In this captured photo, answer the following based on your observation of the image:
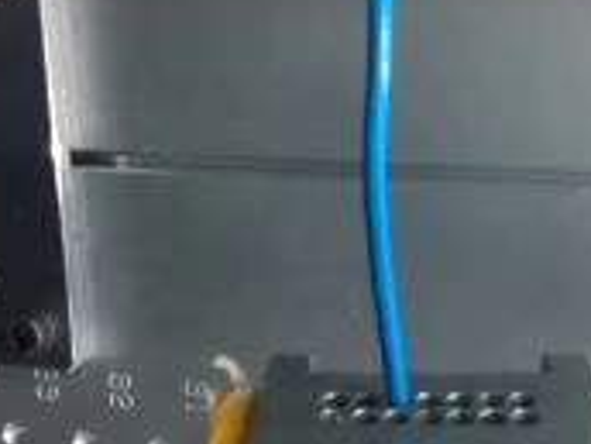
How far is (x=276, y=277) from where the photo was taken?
0.23 m

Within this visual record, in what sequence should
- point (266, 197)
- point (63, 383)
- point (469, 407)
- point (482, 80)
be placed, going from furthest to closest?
point (63, 383)
point (266, 197)
point (482, 80)
point (469, 407)

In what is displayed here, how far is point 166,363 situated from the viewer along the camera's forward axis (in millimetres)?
247

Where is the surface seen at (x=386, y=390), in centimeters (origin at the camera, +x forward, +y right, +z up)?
(11.9, 1.1, -2.0)

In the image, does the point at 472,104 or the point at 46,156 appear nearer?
the point at 472,104

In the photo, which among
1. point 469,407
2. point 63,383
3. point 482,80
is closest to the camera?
point 469,407

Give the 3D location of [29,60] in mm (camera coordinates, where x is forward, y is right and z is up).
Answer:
(239, -58, 35)

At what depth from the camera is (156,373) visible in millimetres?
249

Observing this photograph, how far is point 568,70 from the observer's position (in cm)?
20.0

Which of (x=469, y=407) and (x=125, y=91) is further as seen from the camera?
(x=125, y=91)

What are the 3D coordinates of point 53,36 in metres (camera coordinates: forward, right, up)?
(0.238, -0.052, 0.040)

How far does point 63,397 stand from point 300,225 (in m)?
0.08

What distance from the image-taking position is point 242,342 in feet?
0.78

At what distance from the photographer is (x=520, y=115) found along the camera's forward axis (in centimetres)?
20.5

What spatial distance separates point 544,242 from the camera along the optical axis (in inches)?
8.18

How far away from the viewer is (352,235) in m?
0.22

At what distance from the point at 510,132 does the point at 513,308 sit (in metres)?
0.04

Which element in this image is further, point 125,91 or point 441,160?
point 125,91

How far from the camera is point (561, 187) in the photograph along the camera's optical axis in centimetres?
20.4

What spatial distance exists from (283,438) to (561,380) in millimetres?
34

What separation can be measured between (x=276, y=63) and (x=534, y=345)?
8.1cm

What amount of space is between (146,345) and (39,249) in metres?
0.03

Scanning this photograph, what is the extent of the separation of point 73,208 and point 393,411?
0.15m
